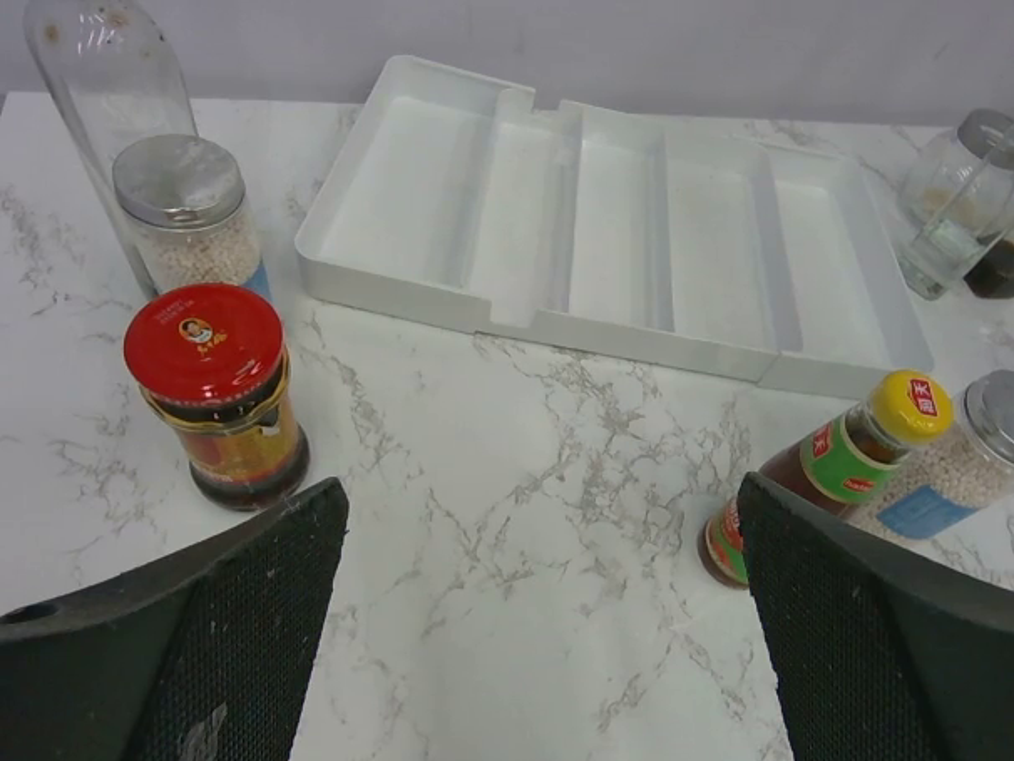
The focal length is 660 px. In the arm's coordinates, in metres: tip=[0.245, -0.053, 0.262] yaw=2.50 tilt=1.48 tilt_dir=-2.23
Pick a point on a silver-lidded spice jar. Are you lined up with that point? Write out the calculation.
Silver-lidded spice jar: at (179, 188)
Where the gripper would land if lowered vertically: (462, 697)
Error right in the image ≈ -0.160 m
Error up in the image ≈ 0.194 m
Image right, in the arm's axes = (cos(yaw), sin(yaw)) = (cos(2.50), sin(2.50)) = (-0.801, 0.598)
Image up, in the arm's axes = (-sin(yaw), cos(yaw)) = (-0.598, -0.801)
Move = error right × image right + error up × image up = -0.160 × (-0.801, 0.598) + 0.194 × (-0.598, -0.801) = (0.012, -0.251) m
Target = tip + move = (0.245, -0.053) + (0.012, -0.251) = (0.257, -0.304) m
Distance to move = √(0.012² + (-0.251)²) = 0.251 m
Lined up (within 0.02 m)? 0.251 ≥ 0.02, so no
